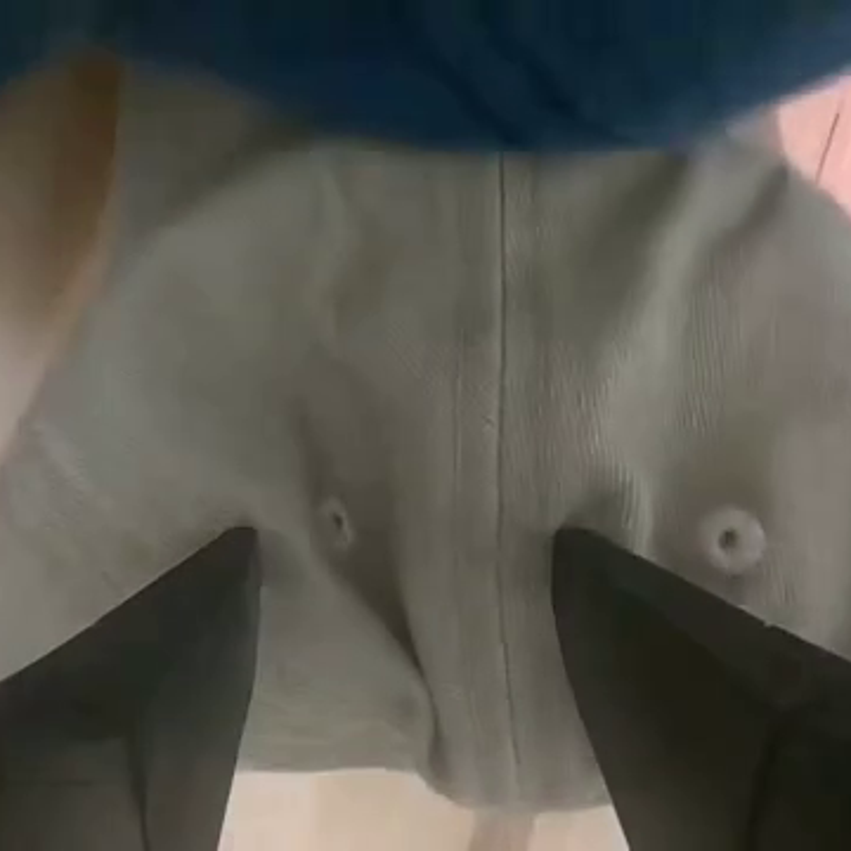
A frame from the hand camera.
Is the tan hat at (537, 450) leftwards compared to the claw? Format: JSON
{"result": false}
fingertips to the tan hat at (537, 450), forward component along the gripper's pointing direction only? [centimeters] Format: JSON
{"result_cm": 2.1}
